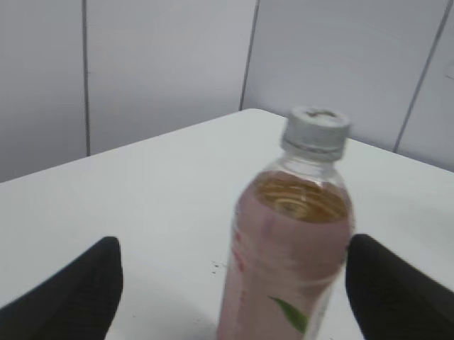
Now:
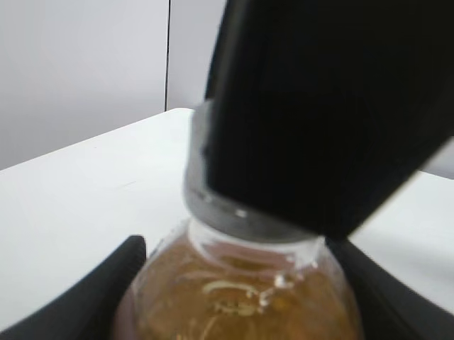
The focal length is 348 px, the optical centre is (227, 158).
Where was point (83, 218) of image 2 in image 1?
[182, 187]
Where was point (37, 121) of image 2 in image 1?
[144, 113]
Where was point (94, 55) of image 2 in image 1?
[191, 62]
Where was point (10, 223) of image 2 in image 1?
[133, 184]
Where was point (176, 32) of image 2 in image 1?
[259, 43]
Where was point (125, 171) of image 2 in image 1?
[210, 157]
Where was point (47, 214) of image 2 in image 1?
[157, 181]
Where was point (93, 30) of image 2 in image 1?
[192, 42]
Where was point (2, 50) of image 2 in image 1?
[127, 57]
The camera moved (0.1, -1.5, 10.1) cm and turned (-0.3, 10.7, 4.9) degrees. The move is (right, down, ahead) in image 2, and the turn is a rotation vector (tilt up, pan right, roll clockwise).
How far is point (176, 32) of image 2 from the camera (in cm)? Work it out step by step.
Match in image 1: (259, 43)
Lens distortion: small
Without the rotation = (259, 43) rotated by (0.3, -10.7, -4.9) degrees = (184, 41)
Shift in y = 41 - 32 = 9 px, too small to triangulate
Depth by eye ≈ 73.2 cm
